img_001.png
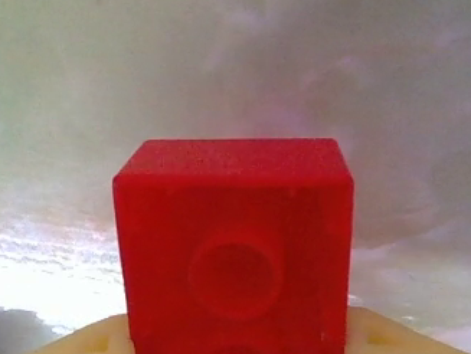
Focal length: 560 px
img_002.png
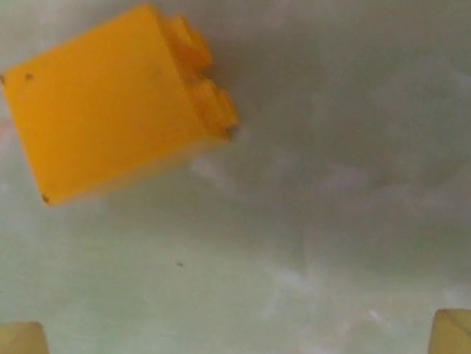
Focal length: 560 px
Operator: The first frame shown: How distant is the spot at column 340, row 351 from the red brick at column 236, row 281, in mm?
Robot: Approximately 17 mm.
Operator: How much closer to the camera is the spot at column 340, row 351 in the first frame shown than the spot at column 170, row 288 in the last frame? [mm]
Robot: 72 mm.
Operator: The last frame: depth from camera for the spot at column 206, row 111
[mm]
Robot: Approximately 119 mm.
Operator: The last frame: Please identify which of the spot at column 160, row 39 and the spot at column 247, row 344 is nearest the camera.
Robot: The spot at column 160, row 39.
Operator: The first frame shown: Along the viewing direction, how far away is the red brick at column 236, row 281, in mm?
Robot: Approximately 76 mm.
